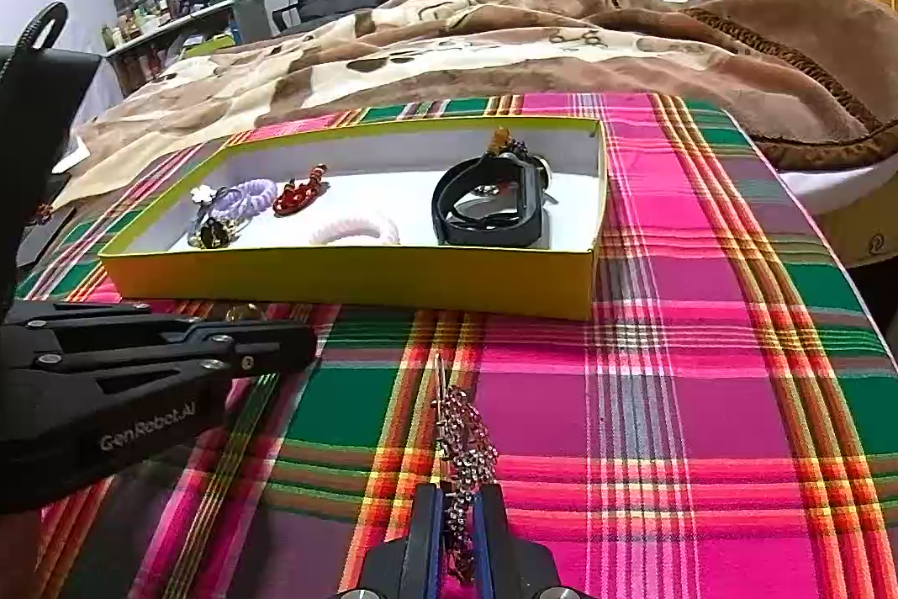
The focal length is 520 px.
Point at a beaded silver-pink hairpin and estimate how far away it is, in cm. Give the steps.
Pixel: (466, 436)
Opposite edges: (443, 472), (496, 466)
Span in pixels = sqrt((496 - 443)^2 + (472 - 466)^2) = 53 px
True span ≈ 1.4 cm
Distance = focal length * true span / span in pixels = 520 * 1.4 / 53 = 13.7 cm
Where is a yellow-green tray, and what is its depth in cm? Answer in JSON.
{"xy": [354, 283], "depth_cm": 21.9}
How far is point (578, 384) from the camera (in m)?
0.181
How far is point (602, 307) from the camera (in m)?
0.207
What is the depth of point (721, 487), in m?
0.143
